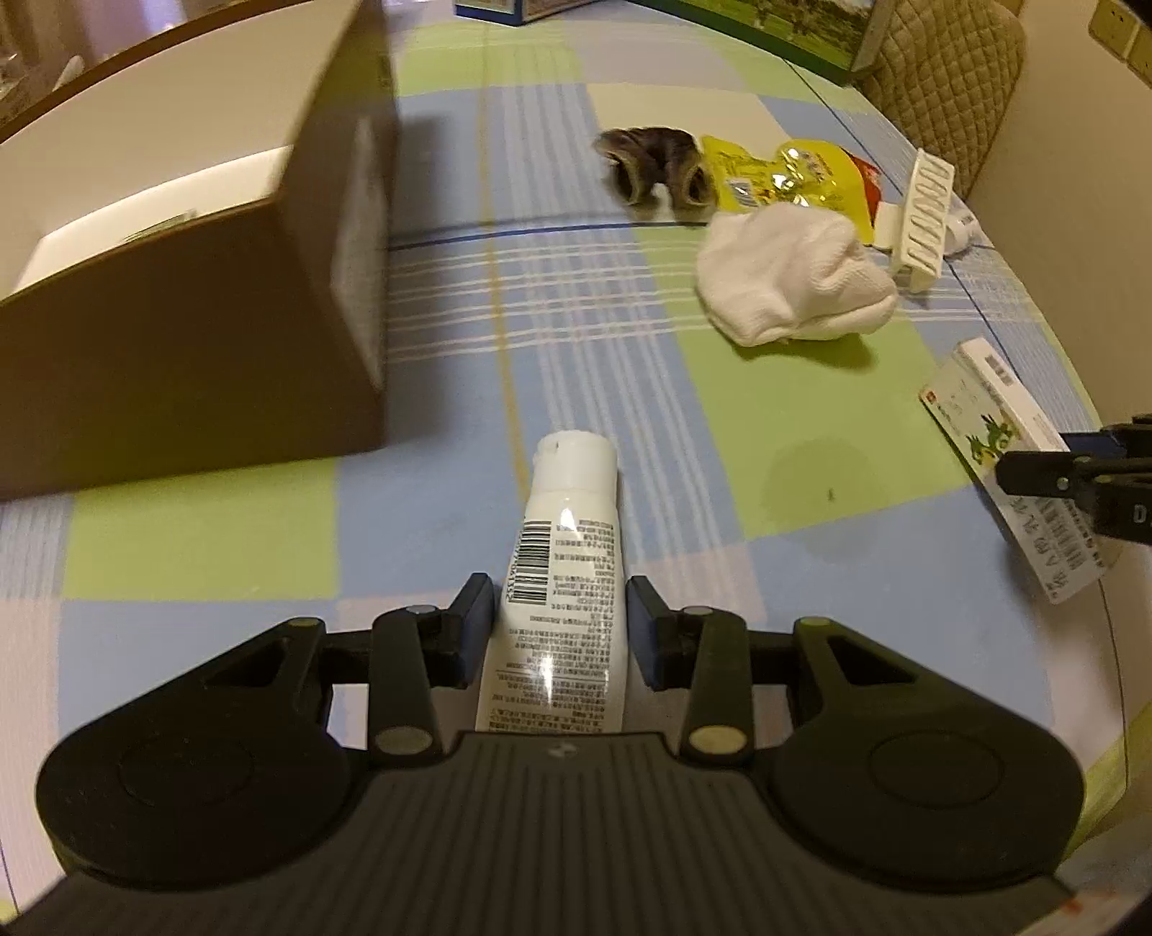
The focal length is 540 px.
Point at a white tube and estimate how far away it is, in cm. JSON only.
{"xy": [558, 648], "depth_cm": 13.3}
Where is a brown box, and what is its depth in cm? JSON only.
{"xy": [170, 326], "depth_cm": 11.3}
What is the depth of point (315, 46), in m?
0.224
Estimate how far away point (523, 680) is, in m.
0.129
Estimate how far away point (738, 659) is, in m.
0.081
